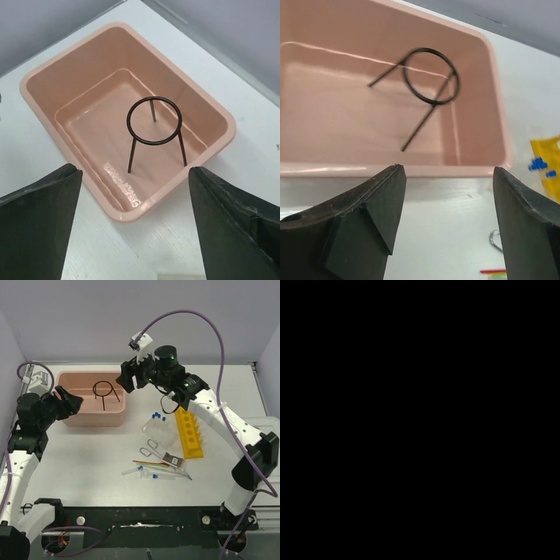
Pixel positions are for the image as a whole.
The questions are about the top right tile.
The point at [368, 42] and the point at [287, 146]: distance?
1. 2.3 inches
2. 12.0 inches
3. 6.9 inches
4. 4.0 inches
3.
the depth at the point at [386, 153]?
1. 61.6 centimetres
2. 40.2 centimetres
2.
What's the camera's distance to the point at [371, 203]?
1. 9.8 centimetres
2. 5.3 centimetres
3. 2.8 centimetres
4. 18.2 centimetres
1.
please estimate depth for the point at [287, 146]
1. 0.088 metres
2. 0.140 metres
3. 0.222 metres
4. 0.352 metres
4.
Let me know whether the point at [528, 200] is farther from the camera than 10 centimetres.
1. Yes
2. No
2.
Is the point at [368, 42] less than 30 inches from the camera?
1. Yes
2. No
1.
